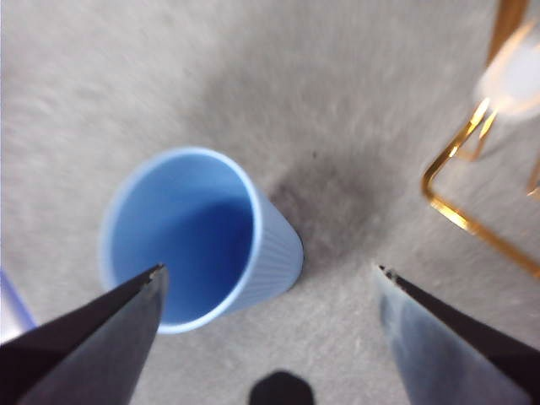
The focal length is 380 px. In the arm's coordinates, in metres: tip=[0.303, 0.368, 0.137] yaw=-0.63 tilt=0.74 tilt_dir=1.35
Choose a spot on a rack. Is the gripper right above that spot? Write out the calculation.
Rack: pixel (465, 216)
Going straight down, the gripper lands at: (337, 294)
Error right in the image ≈ 0.077 m
Error up in the image ≈ 0.044 m
Image right, in the arm's axes = (cos(yaw), sin(yaw)) = (cos(-0.63), sin(-0.63)) = (0.808, -0.589)
Image up, in the arm's axes = (-sin(yaw), cos(yaw)) = (0.589, 0.808)
Move = error right · image right + error up · image up = 0.077 · (0.808, -0.589) + 0.044 · (0.589, 0.808) = (0.088, -0.010) m
Target = tip + move = (0.303, 0.368) + (0.088, -0.010) = (0.391, 0.358) m
Length of the move = √(0.088² + (-0.010)²) = 0.089 m
Lined up (within 0.02 m)? 0.089 ≥ 0.02, so no
